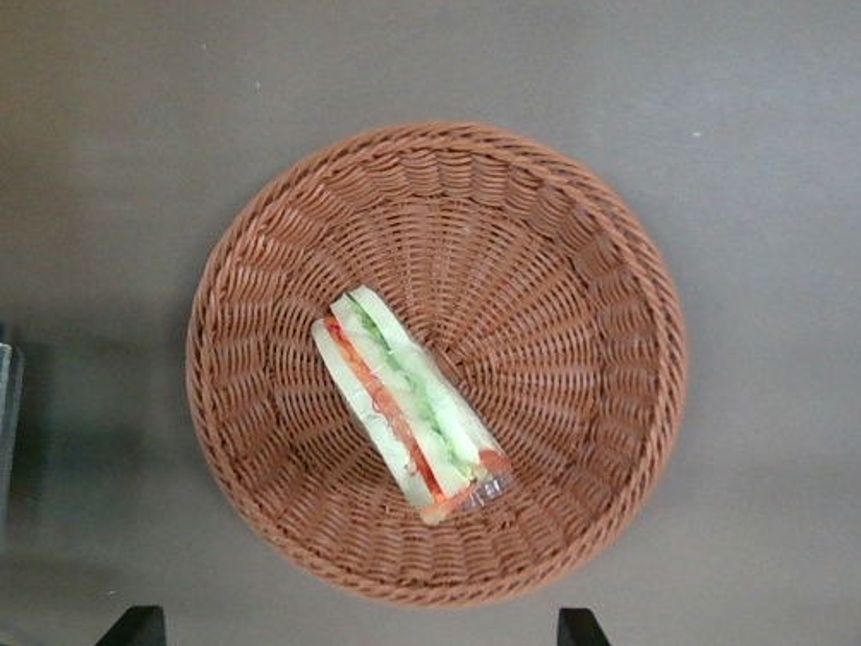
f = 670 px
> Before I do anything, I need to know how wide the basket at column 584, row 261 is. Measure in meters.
It's about 0.291 meters across.
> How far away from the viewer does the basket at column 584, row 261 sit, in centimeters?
39.8 centimeters from the camera.
